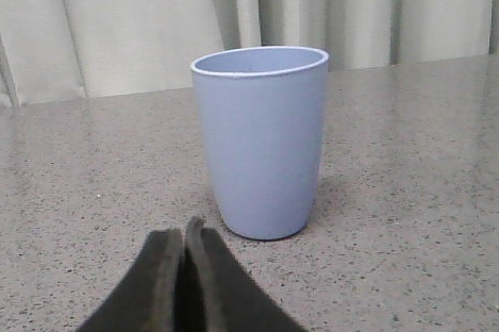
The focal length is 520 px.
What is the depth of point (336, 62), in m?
0.73
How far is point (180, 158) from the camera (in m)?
0.46
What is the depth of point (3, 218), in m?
0.38
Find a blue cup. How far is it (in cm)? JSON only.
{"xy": [261, 138], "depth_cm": 27.8}
